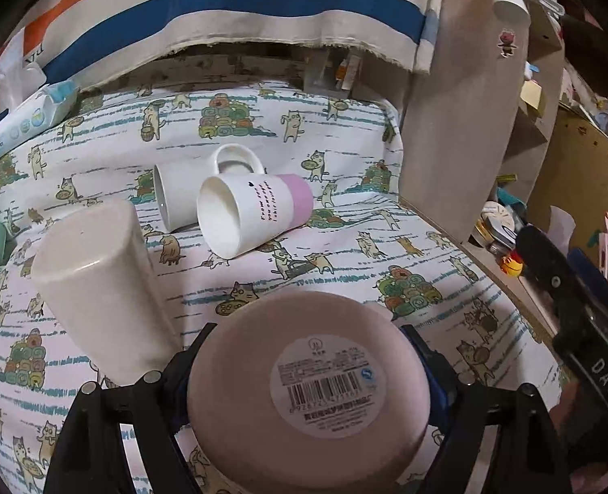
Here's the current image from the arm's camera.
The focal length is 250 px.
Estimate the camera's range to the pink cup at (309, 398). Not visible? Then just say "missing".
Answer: Around 0.060 metres.
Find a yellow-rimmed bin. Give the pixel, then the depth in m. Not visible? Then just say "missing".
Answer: missing
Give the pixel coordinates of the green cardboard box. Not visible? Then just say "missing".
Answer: missing
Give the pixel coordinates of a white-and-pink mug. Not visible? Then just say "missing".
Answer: (256, 212)
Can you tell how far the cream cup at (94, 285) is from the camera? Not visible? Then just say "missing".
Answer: Around 0.076 metres.
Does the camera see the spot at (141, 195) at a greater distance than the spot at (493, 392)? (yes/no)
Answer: Yes.
